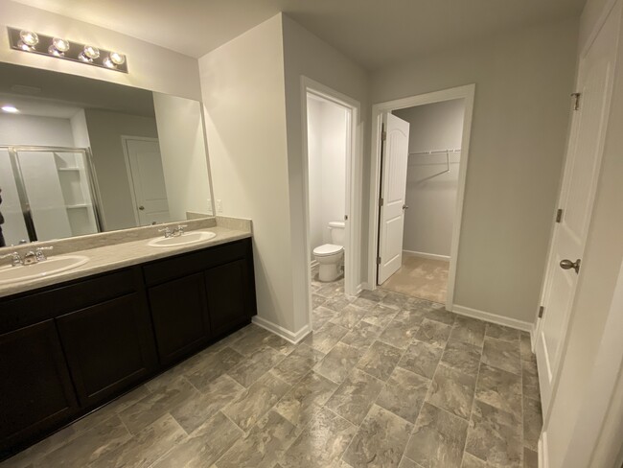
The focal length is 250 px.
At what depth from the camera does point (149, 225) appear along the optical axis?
2129 mm

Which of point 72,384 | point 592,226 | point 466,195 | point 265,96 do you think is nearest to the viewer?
point 592,226

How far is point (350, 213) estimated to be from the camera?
269 centimetres

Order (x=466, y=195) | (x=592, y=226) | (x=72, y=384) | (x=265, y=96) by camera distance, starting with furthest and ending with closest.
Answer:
(x=466, y=195), (x=265, y=96), (x=72, y=384), (x=592, y=226)

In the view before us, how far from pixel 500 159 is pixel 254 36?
6.95 feet

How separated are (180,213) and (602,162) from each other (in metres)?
2.72

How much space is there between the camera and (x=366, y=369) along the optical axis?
5.92ft

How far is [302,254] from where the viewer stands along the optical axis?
2088mm

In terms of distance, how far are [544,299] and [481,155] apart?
1.20 meters

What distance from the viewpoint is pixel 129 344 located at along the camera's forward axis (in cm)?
160

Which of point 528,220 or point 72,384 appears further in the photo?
point 528,220

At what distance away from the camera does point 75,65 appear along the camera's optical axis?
66.2 inches

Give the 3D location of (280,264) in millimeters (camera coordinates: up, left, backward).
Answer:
(-247, 255, -2078)

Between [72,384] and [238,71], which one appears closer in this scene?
[72,384]

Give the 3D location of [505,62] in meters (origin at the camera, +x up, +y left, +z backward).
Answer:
(1.31, -1.48, -1.94)

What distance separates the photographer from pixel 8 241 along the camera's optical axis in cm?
154

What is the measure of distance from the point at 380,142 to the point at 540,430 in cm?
248

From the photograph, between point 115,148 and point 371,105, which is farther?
point 371,105

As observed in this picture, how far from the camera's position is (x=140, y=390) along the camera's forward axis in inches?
65.7

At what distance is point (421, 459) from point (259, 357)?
3.92 ft

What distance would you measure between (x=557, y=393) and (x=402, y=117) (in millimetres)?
3802

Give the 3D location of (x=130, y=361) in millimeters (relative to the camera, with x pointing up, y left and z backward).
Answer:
(-807, 1148, -1615)

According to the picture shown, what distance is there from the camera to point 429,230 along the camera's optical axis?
405 cm
